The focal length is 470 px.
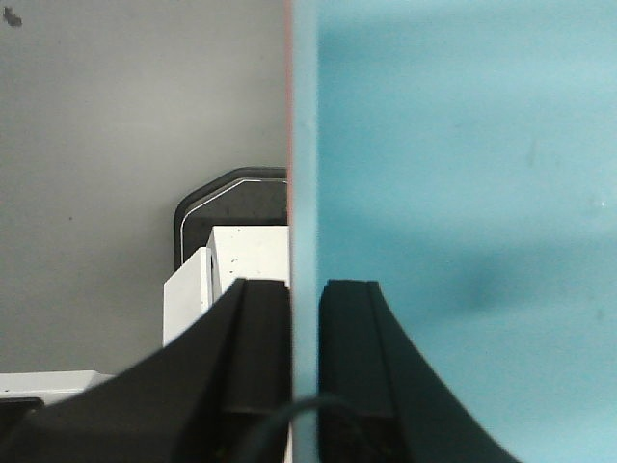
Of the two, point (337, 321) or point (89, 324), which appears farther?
point (89, 324)

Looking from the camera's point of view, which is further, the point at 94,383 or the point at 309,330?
the point at 94,383

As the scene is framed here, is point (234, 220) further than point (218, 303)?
Yes

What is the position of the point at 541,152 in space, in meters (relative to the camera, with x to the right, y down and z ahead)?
(0.092, -0.022, 0.180)

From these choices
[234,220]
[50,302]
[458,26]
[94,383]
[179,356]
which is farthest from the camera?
[50,302]

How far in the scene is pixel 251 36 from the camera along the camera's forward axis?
1.046 metres

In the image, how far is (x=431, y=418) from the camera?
0.072m

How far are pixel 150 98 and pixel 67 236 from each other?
1.147ft

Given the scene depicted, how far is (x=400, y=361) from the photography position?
0.086m

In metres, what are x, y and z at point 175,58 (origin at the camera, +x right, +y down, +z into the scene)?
(-0.256, -0.322, 1.012)

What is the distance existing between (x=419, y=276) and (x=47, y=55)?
102.7 centimetres

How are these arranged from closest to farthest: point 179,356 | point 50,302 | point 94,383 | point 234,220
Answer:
point 179,356 → point 94,383 → point 234,220 → point 50,302

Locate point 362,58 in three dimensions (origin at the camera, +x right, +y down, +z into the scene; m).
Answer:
(0.023, -0.055, 0.171)

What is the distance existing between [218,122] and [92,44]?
0.963 ft

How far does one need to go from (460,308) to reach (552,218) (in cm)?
5.0

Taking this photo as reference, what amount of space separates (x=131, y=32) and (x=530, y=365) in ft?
3.322

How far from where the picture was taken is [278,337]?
8.8 centimetres

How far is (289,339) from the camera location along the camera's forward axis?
88 millimetres

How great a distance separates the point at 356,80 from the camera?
173 millimetres

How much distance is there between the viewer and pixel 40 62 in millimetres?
977

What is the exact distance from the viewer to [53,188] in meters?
1.019

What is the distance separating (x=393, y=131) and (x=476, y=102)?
0.106 feet

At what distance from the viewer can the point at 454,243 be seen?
7.13 inches
